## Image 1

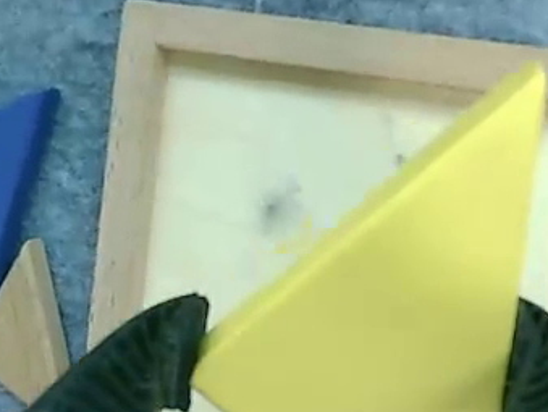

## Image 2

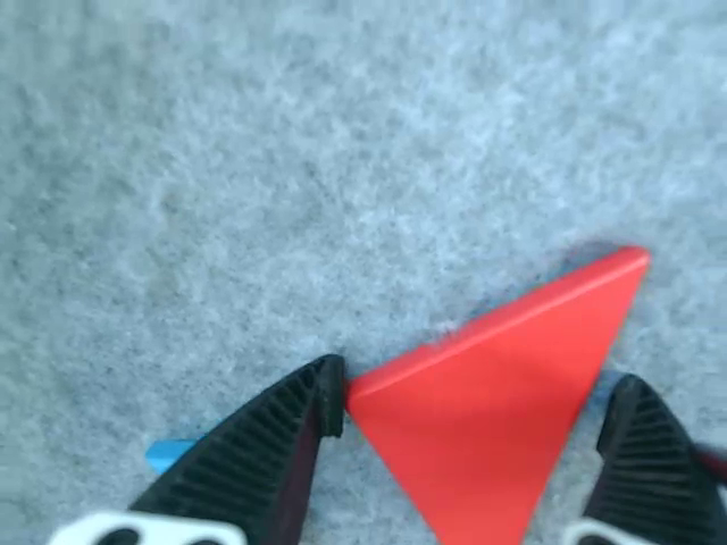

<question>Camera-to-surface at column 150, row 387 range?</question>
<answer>Around 12.5 cm.</answer>
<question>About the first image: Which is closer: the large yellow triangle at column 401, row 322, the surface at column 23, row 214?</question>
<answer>The large yellow triangle at column 401, row 322.</answer>
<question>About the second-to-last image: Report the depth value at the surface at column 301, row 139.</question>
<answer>Around 16.4 cm.</answer>
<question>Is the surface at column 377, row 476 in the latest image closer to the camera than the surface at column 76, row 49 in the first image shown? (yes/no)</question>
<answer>Yes.</answer>
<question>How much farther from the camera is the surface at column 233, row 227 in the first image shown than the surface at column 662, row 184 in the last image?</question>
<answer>7.6 cm.</answer>
